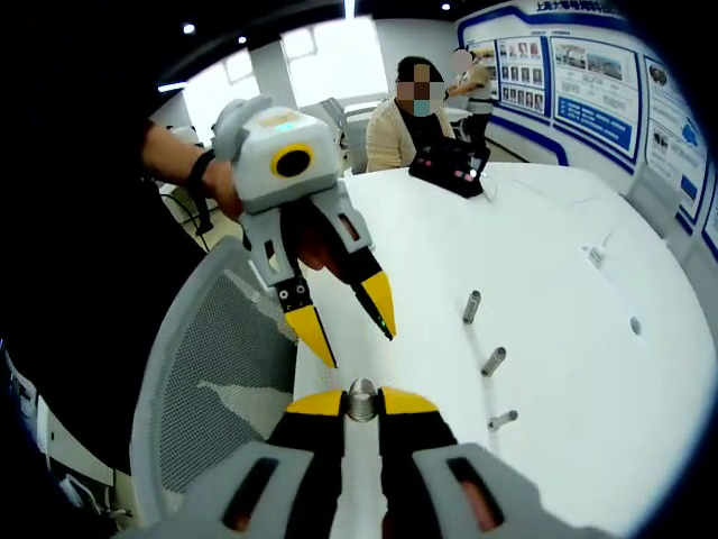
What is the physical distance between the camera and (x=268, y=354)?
12.58 inches

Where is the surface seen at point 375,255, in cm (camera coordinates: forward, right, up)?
(42.3, 2.3, 4.2)

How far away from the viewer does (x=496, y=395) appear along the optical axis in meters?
0.222

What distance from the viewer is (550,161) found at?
1.813m

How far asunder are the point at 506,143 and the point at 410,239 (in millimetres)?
3464

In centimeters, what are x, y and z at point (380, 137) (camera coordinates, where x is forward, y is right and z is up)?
(67.2, 5.9, 46.0)

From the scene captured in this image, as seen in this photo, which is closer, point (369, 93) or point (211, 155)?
point (211, 155)

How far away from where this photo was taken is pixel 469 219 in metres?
0.454

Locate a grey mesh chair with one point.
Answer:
(226, 372)

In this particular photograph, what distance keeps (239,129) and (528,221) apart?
0.545 meters

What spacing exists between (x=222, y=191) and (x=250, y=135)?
0.102 m

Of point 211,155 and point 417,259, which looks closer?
point 211,155

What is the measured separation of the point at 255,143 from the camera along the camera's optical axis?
0.110 meters

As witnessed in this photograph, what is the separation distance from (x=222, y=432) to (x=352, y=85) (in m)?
4.680

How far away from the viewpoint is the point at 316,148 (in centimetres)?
12.8

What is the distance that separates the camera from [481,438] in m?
0.192

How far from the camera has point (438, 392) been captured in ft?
0.799

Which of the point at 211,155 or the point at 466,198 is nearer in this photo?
the point at 211,155
